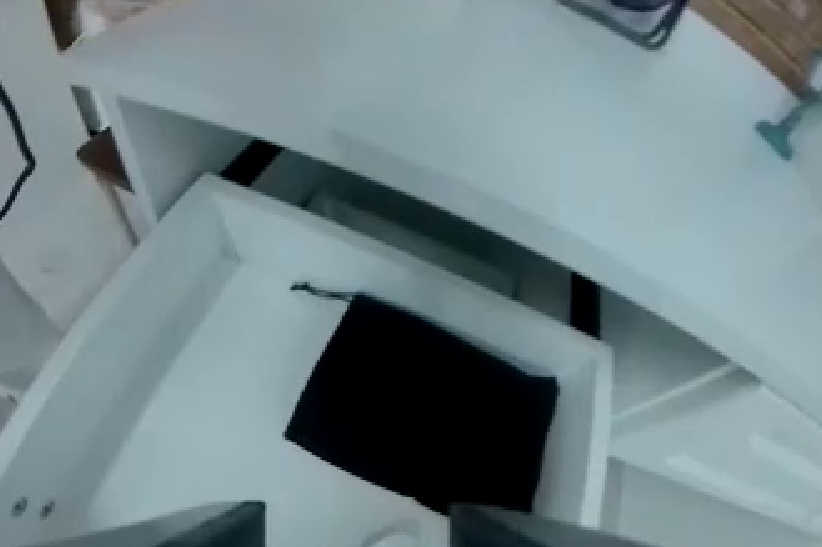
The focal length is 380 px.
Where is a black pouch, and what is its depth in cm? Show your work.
Location: (403, 405)
Endpoints: (398, 491), (464, 343)
Size in pixels = √((464 − 398)² + (491 − 343)²) = 162 px
Real size ≈ 12.0 cm
Distance from the camera = focal length × real size ÷ size in pixels = 380 × 12.0 ÷ 162 = 28.1 cm
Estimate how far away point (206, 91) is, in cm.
13.5
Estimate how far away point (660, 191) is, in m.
0.17
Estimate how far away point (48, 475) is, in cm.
19.2
